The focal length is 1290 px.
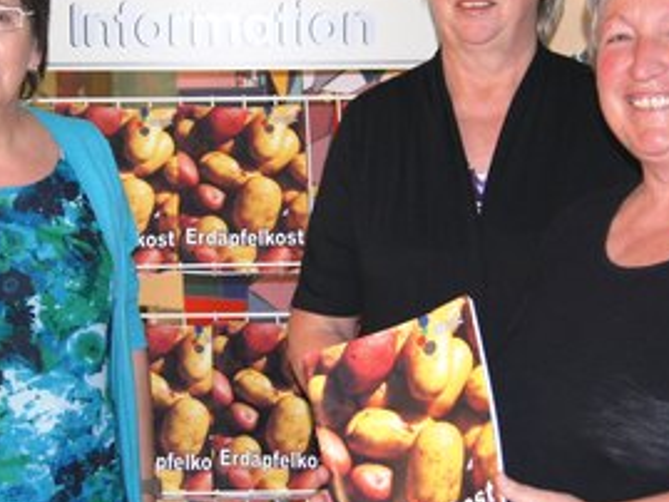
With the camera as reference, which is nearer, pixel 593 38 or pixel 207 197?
pixel 593 38

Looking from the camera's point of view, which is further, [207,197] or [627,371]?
[207,197]

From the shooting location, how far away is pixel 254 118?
265cm

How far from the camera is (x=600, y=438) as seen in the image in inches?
55.8

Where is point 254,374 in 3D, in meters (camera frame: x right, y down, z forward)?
(-0.17, 0.26, 2.70)

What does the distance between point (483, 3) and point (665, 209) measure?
0.57 metres

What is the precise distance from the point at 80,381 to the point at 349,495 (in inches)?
20.7

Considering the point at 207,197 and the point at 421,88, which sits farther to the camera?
the point at 207,197

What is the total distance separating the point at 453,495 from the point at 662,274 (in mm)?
329

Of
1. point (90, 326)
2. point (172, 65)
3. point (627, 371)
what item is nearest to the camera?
point (627, 371)

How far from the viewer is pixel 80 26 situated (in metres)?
2.60

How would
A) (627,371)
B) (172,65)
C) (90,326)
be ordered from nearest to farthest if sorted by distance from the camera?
(627,371)
(90,326)
(172,65)

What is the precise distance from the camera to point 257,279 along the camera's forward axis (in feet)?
9.79

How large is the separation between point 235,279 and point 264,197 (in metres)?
0.42

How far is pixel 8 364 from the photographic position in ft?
5.71

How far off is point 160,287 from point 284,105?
3.29m

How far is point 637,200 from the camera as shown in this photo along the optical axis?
5.16ft

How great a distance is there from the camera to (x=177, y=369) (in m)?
2.70

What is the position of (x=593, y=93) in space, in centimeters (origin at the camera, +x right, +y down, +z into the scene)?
(40, -24, 199)

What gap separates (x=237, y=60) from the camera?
2.62m

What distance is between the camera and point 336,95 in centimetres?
269

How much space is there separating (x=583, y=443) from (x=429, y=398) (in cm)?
18

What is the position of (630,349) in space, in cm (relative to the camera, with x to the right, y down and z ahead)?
(32, 10, 140)
